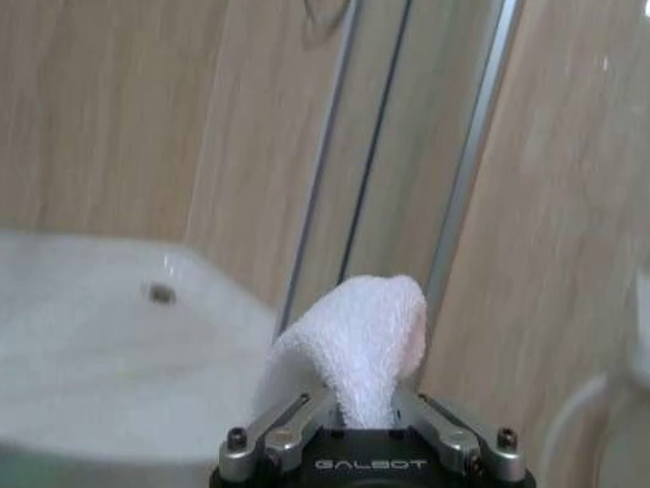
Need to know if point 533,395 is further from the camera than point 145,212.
no
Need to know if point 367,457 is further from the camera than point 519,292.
no
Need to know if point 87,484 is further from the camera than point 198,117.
no
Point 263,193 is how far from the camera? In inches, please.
41.5 inches
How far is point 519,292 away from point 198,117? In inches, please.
35.8 inches
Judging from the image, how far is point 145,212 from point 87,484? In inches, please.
29.8 inches
